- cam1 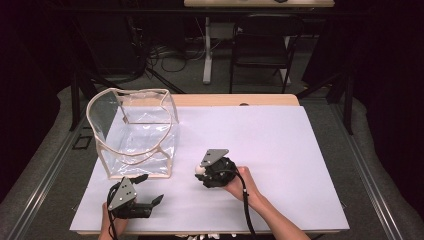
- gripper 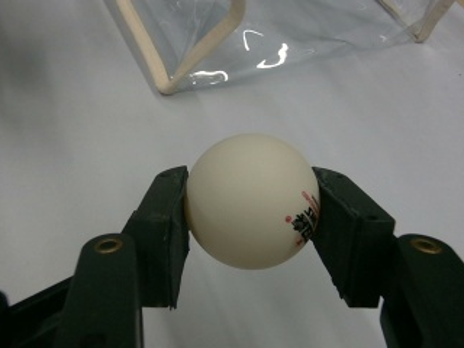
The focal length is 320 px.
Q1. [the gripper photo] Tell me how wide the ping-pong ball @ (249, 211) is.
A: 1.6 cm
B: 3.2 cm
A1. B

